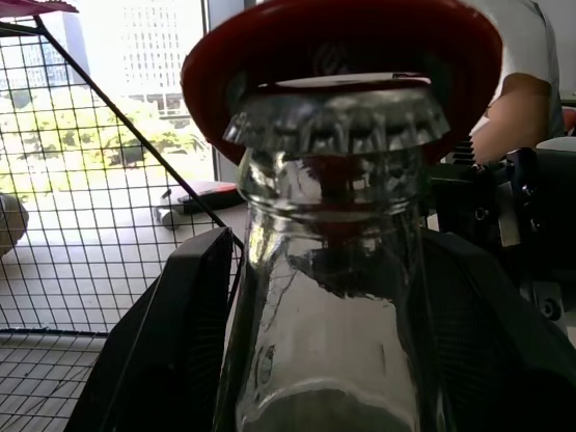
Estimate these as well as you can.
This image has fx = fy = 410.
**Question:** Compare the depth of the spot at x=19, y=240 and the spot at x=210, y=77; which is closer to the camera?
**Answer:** It looks like the spot at x=210, y=77 is nearer.

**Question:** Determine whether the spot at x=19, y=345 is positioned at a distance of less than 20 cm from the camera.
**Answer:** No.

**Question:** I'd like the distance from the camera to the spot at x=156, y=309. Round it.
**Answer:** Maybe 7 cm.

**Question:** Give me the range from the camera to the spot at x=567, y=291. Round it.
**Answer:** About 13 cm.

